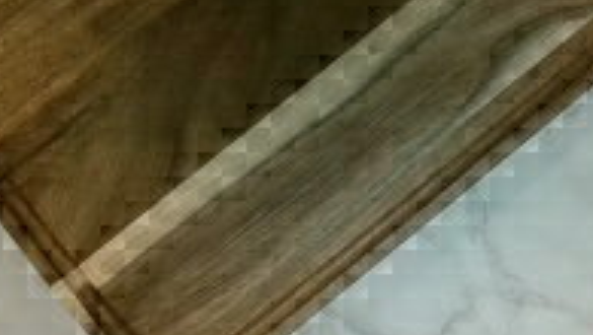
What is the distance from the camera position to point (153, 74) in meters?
0.468

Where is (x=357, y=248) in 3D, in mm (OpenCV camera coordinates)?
(29, 39, 456)

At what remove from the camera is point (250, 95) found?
0.463 m

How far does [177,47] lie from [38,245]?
0.116 metres

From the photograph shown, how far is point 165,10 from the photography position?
469 mm

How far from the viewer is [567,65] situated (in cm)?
45.3

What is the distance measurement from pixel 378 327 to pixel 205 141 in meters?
0.124

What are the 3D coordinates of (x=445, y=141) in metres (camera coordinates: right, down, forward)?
(0.073, -0.012, 0.455)

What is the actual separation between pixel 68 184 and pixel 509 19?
230 mm

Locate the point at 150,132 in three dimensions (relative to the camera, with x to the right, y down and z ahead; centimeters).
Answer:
(-7.1, -1.7, 46.6)

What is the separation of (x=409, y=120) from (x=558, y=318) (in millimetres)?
121

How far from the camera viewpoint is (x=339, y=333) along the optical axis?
46.7 centimetres

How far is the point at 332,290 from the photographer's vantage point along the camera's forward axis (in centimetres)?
45.6

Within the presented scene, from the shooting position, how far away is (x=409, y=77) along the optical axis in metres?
0.457

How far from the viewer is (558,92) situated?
17.84 inches

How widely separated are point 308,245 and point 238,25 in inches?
4.46

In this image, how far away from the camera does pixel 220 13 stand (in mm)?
467

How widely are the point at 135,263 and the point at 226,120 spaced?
81 mm
